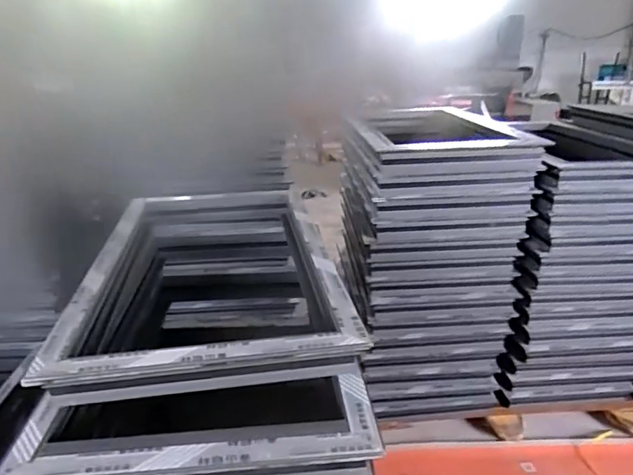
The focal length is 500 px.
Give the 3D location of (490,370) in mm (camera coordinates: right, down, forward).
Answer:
(678, 520, 1942)

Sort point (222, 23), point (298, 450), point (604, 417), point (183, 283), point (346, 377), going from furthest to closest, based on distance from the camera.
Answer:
point (222, 23)
point (604, 417)
point (183, 283)
point (346, 377)
point (298, 450)

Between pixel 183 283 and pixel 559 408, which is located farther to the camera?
pixel 559 408

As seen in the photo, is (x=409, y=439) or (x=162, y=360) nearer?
(x=162, y=360)

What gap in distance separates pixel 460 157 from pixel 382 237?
42.4cm

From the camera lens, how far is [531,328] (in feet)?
6.046

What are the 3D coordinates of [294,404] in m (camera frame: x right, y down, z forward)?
(-0.048, 0.365, 1.088)

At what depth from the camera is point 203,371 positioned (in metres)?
0.794

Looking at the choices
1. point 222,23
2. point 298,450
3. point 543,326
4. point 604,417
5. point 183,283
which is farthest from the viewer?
point 222,23

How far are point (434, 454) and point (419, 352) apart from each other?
1.474 feet

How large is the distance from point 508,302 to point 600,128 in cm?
99.4

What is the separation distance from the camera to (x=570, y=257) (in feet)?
5.680

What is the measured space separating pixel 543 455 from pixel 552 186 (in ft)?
3.299

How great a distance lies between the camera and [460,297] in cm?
188.3

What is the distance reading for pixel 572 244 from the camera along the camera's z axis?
1713 mm

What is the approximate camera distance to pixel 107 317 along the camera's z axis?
1.038 meters

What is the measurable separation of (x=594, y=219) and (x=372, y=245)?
77.8 centimetres

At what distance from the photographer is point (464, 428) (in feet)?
6.789

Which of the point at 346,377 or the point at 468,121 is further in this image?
the point at 468,121

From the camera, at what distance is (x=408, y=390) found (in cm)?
203.4

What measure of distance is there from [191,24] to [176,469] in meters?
2.205

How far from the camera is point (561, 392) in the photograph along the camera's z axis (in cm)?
196.6

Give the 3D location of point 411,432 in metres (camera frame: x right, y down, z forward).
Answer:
(0.397, 0.809, 2.067)
